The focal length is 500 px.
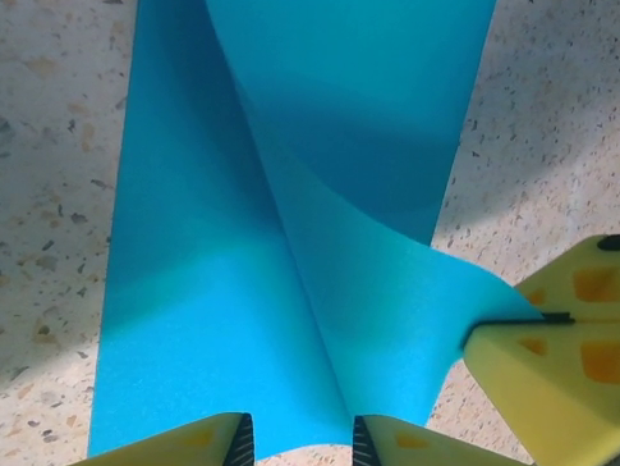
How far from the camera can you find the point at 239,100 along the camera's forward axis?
105mm

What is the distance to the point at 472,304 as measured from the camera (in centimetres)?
11.5

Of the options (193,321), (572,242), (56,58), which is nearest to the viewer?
(56,58)

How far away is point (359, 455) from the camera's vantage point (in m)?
0.084

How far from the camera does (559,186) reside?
210 millimetres

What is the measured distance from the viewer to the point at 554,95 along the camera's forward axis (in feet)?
0.602

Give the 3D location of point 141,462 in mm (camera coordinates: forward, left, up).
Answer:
(68, 24, -32)

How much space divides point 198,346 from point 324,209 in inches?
1.81

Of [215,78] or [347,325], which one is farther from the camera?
[347,325]

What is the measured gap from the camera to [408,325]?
0.389 feet

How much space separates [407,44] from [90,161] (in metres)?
0.084

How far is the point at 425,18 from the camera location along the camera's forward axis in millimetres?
131

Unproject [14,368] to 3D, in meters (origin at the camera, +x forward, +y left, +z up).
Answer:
(0.094, 0.058, -0.026)

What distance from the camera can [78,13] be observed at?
82 millimetres

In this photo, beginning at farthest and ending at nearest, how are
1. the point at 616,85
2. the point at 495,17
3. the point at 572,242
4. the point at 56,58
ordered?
the point at 572,242
the point at 616,85
the point at 495,17
the point at 56,58

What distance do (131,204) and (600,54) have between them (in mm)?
186

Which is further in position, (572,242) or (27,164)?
(572,242)

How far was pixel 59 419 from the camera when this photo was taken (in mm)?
103

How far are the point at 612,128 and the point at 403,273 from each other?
171 millimetres

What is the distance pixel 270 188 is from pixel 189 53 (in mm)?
34

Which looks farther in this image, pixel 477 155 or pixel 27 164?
pixel 477 155

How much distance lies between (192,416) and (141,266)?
0.047m

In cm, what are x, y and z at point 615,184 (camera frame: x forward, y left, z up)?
(24.7, -14.9, 2.3)
